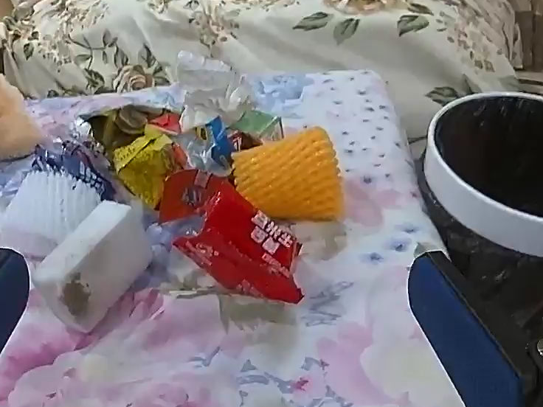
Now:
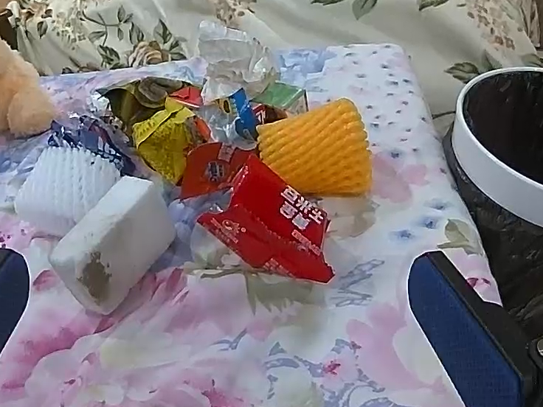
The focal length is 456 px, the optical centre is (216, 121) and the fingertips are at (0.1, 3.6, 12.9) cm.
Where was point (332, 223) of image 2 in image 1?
[304, 247]
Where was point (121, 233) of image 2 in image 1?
[100, 254]
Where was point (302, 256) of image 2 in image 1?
[273, 278]
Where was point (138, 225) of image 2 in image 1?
[117, 247]
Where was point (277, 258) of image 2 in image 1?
[248, 280]
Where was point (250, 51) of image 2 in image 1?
[227, 80]
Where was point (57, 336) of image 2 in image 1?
[39, 352]
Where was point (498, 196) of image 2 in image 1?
[467, 220]
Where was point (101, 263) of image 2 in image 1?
[81, 283]
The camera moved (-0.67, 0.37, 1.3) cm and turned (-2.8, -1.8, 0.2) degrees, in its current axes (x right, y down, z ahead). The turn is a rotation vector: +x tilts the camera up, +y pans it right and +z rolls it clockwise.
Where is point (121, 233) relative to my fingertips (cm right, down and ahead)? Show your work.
Match in image 1: (100, 254)
Lens distortion: small
Corrected for the turn = (100, 254) rotated by (2.8, 1.8, -0.2) degrees = (117, 230)
Shift in x = 117 - 121 = -4 px, too small to triangulate
Depth by eye ≈ 25.5 cm
Right of the camera ≈ -5.5 cm
Down from the camera ≈ 6.5 cm
Offset = (right, down, depth) - fingertips = (-5.5, 6.5, 25.5) - (0.1, 3.6, 12.9) = (-5.6, 2.9, 12.6) cm
Would closing now pinch that exact spot? no
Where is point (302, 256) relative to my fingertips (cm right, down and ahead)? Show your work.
Match in image 1: (273, 278)
Lens distortion: too large to triangulate
Depth by eye ≈ 24.2 cm
Right of the camera ≈ 4.8 cm
Down from the camera ≈ 7.5 cm
Offset = (right, down, depth) - fingertips = (4.8, 7.5, 24.2) - (0.1, 3.6, 12.9) = (4.7, 3.9, 11.3) cm
Would closing now pinch that exact spot? no
